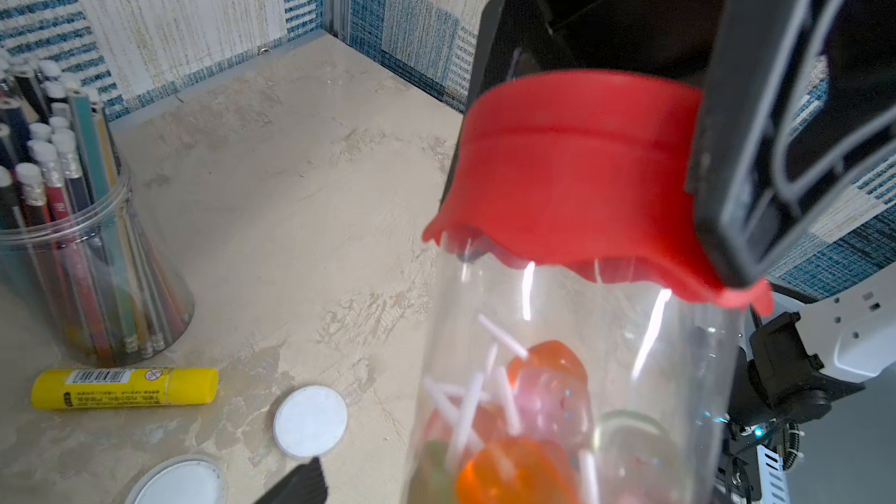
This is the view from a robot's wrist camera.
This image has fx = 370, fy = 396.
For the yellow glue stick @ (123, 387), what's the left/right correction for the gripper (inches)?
Left 10.1 inches.
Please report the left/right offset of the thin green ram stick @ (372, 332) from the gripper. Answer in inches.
No thin green ram stick visible.
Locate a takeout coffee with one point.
Takeout coffee not visible.
